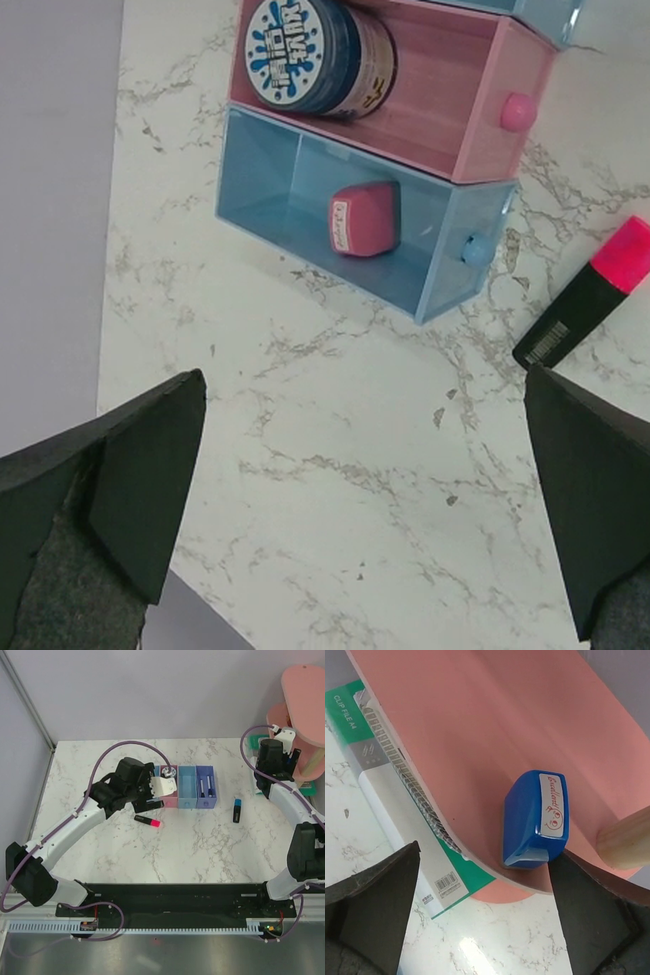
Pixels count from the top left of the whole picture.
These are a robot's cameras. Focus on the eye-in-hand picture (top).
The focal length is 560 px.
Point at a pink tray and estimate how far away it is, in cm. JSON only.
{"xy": [455, 88], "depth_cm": 33.2}
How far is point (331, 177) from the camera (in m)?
0.395
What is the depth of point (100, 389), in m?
0.630
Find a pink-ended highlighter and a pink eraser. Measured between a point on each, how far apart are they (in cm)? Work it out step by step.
Pink-ended highlighter: pixel (593, 290), depth ≈ 29.8 cm
Pink eraser: pixel (365, 215), depth ≈ 33.7 cm
Offset in the image plane ≈ 13.1 cm
Depth offset = 33.7 − 29.8 = 3.9 cm
Total distance = √(offset in the image plane² + depth offset²) = √(13.1² + 3.9²) = 13.7 cm
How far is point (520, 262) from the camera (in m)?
0.334
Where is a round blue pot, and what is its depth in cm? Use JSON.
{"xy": [319, 53], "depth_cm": 29.6}
